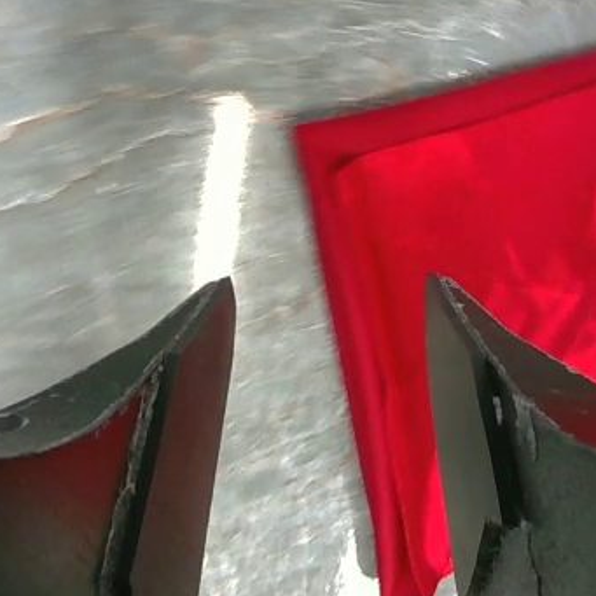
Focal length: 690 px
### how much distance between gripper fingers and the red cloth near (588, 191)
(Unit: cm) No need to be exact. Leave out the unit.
18

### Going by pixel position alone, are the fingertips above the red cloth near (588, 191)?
no

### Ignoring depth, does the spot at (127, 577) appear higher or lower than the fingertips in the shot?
lower

